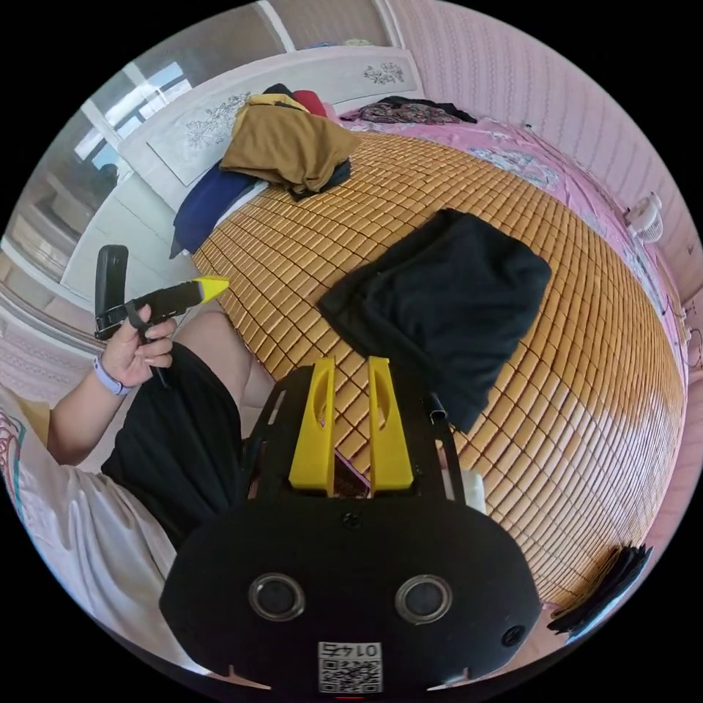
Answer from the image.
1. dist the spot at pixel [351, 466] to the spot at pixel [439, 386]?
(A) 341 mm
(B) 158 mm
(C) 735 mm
(B)
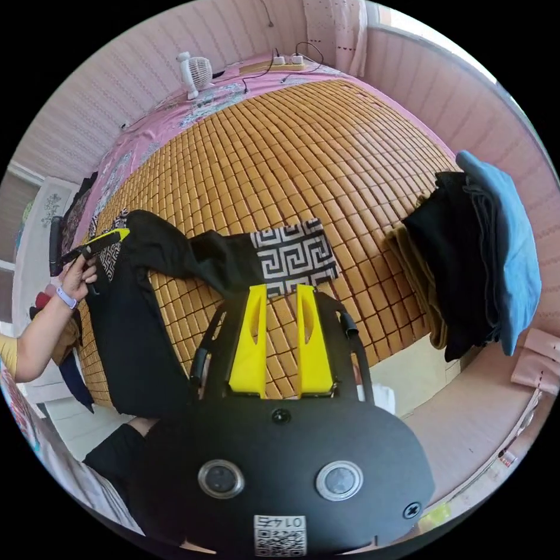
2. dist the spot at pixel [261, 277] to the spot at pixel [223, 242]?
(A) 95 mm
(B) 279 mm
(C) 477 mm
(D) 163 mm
(A)
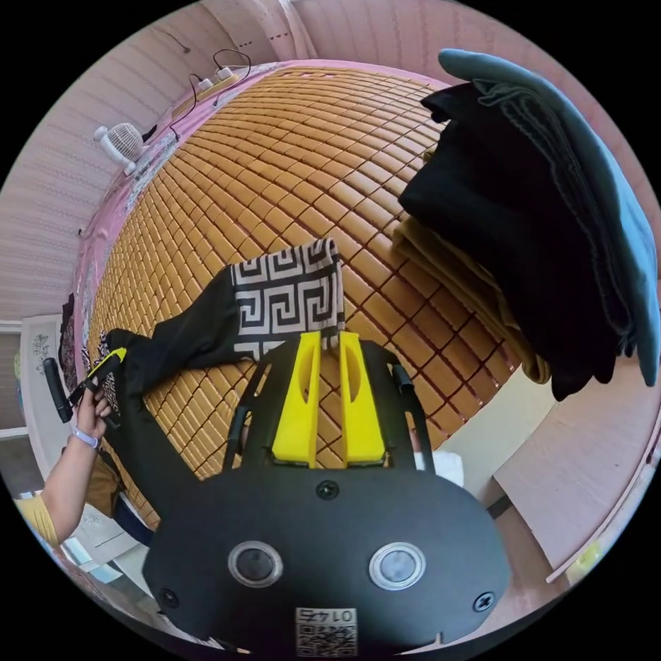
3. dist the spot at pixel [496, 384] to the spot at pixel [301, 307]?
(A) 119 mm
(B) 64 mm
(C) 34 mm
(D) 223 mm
(D)
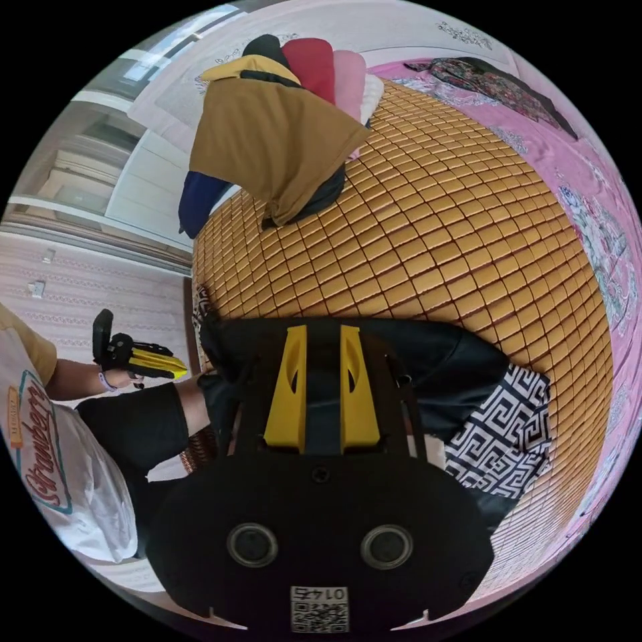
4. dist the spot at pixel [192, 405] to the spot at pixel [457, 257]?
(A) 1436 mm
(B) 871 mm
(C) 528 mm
(C)
